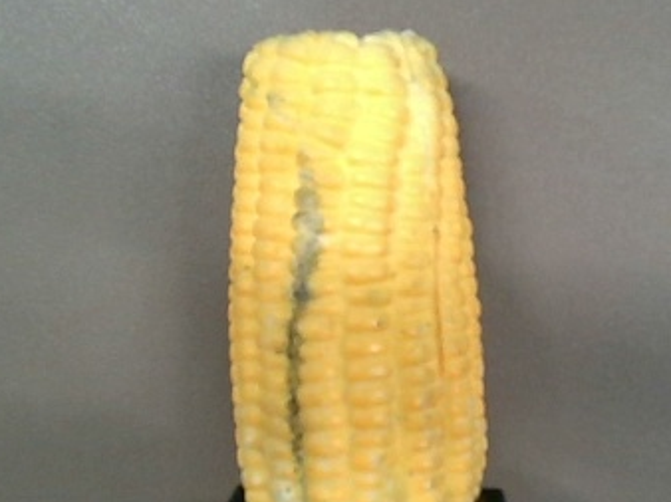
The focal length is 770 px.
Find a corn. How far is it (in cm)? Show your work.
Pixel: (354, 310)
Edge pixels: (232, 386), (482, 373)
Span in pixels = √((482 − 232)² + (386 − 373)²) = 250 px
True span ≈ 4.5 cm
Depth = focal length × true span ÷ span in pixels = 770 × 4.5 ÷ 250 = 13.9 cm
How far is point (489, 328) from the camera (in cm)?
17.2
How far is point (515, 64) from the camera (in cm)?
16.4
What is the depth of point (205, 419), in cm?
17.1
